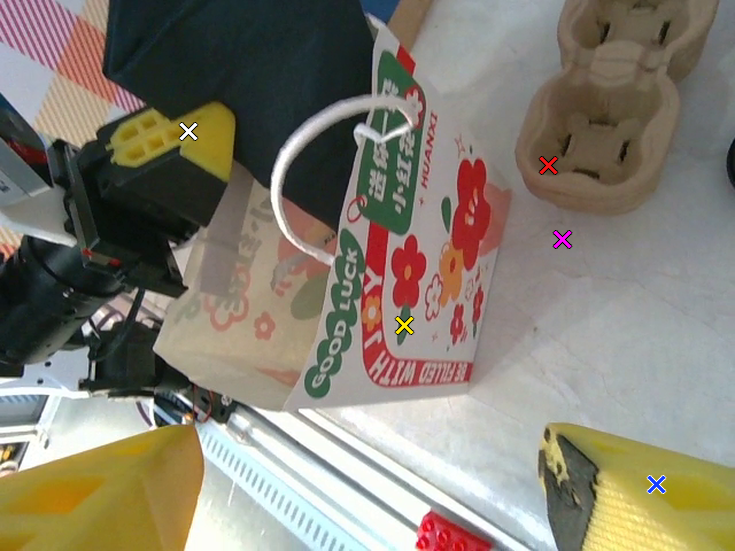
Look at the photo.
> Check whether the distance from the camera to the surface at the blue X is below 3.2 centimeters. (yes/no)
no
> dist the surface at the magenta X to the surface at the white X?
34.0 centimeters
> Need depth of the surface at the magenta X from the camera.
42.4 centimeters
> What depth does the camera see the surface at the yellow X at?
28.8 centimeters
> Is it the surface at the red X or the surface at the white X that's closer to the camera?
the surface at the white X
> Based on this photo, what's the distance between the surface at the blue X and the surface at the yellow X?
21.9 centimeters
